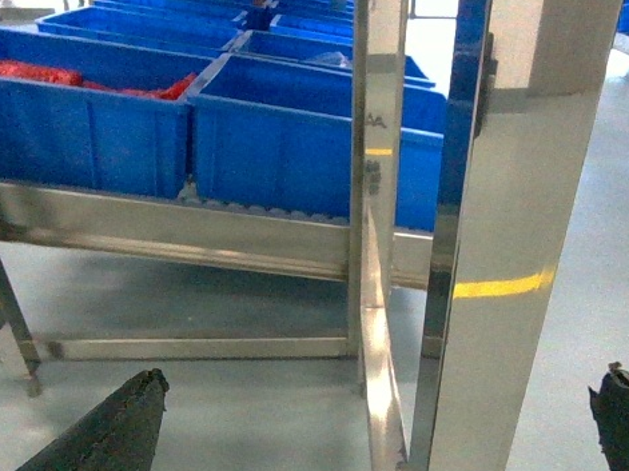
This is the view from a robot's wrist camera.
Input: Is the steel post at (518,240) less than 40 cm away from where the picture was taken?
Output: Yes
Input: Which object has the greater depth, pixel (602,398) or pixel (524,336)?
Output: Pixel (524,336)
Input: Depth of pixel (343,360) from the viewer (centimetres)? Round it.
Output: 97 cm
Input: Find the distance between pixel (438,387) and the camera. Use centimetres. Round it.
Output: 22 cm
